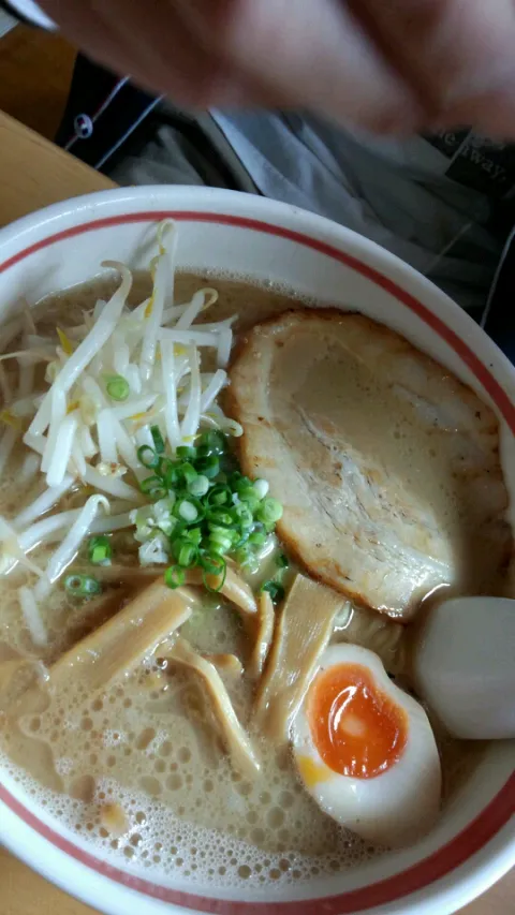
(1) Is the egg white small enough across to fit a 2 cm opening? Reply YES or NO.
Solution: NO.
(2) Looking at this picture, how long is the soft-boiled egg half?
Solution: close to 5.4 cm
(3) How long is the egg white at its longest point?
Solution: close to 5.3 cm
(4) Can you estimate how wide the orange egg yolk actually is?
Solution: 3.0 cm, roughly.
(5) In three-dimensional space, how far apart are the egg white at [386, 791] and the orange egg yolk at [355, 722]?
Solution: About 1.9 cm, straight-line.
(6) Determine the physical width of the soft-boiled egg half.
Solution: Around 3.5 cm, I'd say.
